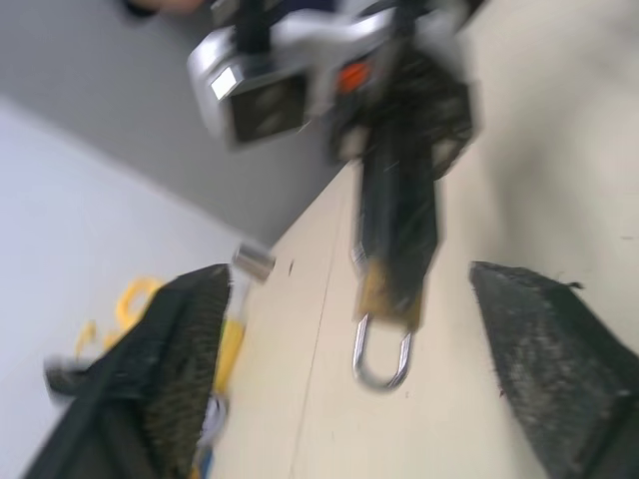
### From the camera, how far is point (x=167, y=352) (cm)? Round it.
Roughly 6 cm.

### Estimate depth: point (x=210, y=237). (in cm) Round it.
Roughly 81 cm.

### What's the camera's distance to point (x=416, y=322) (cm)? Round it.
Roughly 13 cm.

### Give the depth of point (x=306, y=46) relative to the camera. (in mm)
Roughly 149 mm.

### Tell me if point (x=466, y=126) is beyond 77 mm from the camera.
Yes.

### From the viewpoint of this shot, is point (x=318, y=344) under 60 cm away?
Yes.

